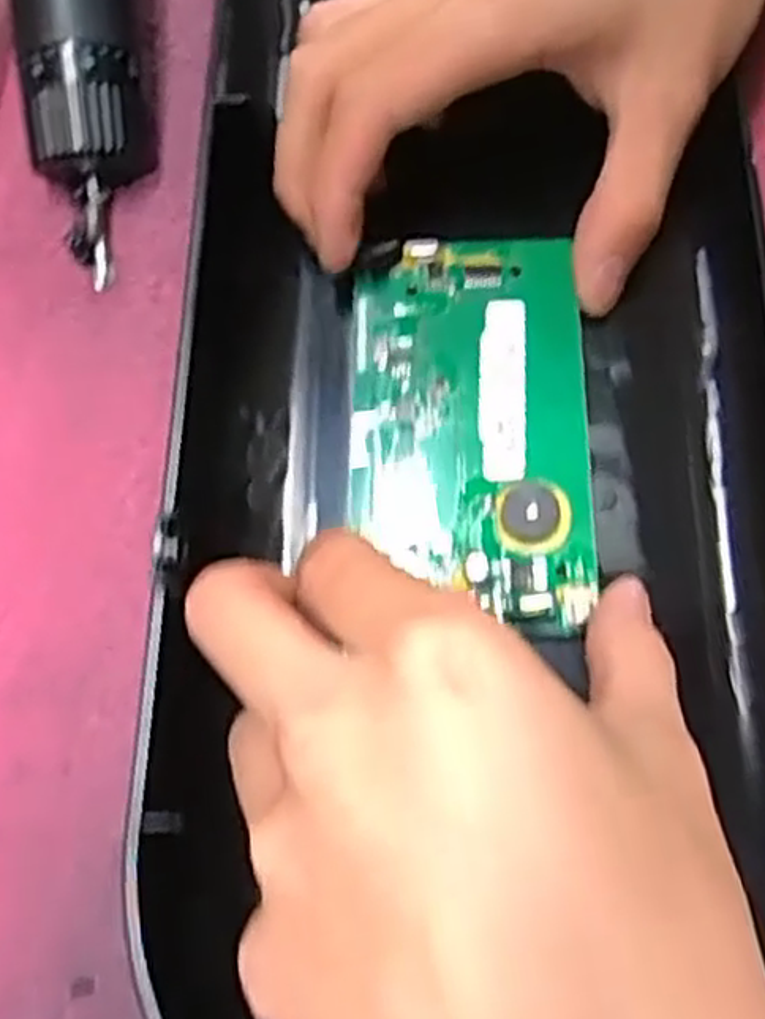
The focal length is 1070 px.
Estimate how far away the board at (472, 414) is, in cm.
27.0
